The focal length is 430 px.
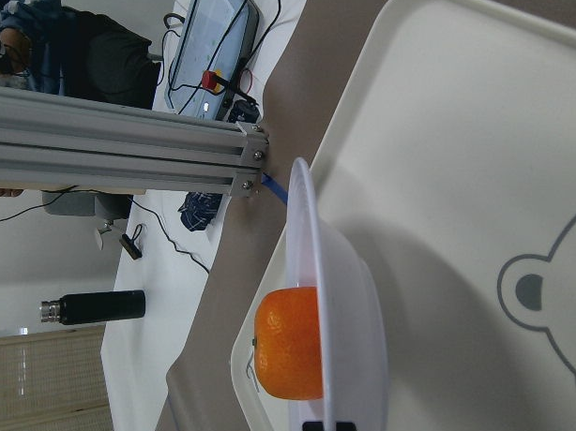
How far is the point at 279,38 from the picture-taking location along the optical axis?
0.592 meters

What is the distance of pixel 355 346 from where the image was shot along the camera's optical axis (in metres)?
0.166

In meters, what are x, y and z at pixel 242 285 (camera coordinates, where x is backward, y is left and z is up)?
(-0.441, 0.046, -0.071)

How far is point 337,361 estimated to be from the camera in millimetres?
157

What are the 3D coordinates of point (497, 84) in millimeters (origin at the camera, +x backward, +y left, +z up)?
(-219, -107, 67)

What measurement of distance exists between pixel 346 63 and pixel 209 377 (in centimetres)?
37.6

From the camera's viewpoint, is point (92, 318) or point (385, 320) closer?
point (385, 320)

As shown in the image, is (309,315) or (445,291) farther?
(445,291)

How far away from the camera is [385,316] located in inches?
10.94

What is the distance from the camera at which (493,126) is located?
0.220m

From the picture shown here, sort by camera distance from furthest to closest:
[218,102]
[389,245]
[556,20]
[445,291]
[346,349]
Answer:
[218,102], [389,245], [445,291], [556,20], [346,349]

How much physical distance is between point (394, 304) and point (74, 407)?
2010 mm

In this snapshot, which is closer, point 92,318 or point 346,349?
point 346,349

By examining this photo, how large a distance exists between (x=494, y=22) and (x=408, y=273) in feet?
0.475

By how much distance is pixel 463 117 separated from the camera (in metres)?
0.235

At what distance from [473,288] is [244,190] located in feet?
0.803

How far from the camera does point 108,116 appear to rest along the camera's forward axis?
0.328 meters

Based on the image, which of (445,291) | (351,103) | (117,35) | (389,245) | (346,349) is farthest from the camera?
(117,35)

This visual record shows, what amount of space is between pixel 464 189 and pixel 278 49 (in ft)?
1.425

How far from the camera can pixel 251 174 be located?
409 millimetres

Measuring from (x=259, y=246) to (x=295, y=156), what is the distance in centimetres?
9.9

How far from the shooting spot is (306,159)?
13.95 inches

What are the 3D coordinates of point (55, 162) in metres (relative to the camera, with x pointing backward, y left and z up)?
(-0.326, 0.174, 0.040)
